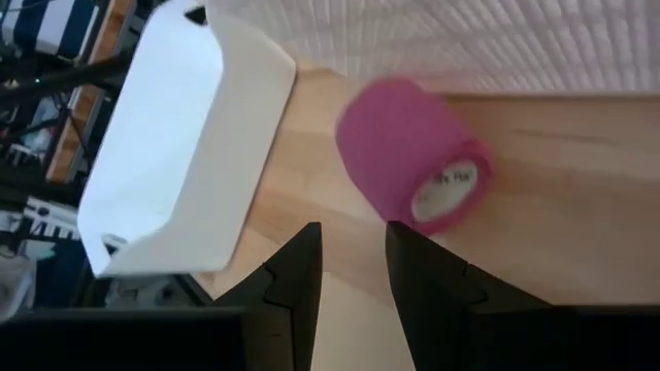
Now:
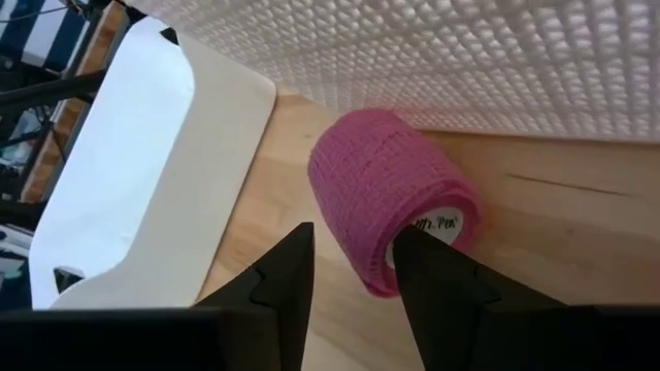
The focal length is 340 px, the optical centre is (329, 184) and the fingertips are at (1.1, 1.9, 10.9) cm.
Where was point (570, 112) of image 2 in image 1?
[568, 70]
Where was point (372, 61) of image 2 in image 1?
[395, 31]
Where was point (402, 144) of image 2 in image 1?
[421, 110]
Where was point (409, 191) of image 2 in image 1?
[428, 151]
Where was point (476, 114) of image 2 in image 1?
[487, 77]
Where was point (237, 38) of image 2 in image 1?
[275, 14]
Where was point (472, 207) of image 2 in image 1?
[485, 162]
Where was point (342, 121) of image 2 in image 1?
[366, 90]
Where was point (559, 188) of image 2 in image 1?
[560, 139]
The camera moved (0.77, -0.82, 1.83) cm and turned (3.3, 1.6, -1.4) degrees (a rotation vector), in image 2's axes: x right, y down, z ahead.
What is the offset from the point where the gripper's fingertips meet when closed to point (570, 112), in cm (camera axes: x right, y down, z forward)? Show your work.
In image 1: (568, 70)
Lens distortion: small
Corrected for the turn = (568, 70) rotated by (-3.3, -1.6, 1.4) degrees = (553, 99)
Parallax in x = 553 - 570 = -17 px
Pixels from centre = 553 - 329 = 224 px
Depth = (focal length × move right - pixels from centre × move ahead) / parallax = (340 × 0.77 - 224 × 1.83) / (-17) = (261.8 - 409.92) / (-17) = -148.12 / (-17) = 8.7 cm
Right of the camera = (x - centre x) × depth / focal length = (570 - 329) × 8.7 / 340 = 6.2 cm
Down from the camera = (y - centre y) × depth / focal length = (112 - 184) × 8.7 / 340 = -1.8 cm
Offset = (right, down, depth) - fingertips = (6.2, -1.8, 8.7) - (1.1, 1.9, 10.9) = (5.1, -3.7, -2.2) cm
Would the fingertips close on that exact spot? no
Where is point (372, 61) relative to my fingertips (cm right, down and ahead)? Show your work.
In image 1: (395, 31)
Lens distortion: small
Corrected for the turn = (395, 31) rotated by (-3.3, -1.6, 1.4) degrees = (387, 56)
Parallax in x = 387 - 372 = 15 px
Pixels from centre = 387 - 329 = 58 px
Depth = (focal length × move right - pixels from centre × move ahead) / parallax = (340 × 0.77 - 58 × 1.83) / 15 = (261.8 - 106.14) / 15 = 155.66 / 15 = 10.4 cm
Right of the camera = (x - centre x) × depth / focal length = (372 - 329) × 10.4 / 340 = 1.3 cm
Down from the camera = (y - centre y) × depth / focal length = (61 - 184) × 10.4 / 340 = -3.8 cm
Offset = (right, down, depth) - fingertips = (1.3, -3.8, 10.4) - (1.1, 1.9, 10.9) = (0.2, -5.7, -0.5) cm
Would the fingertips close on that exact spot? no
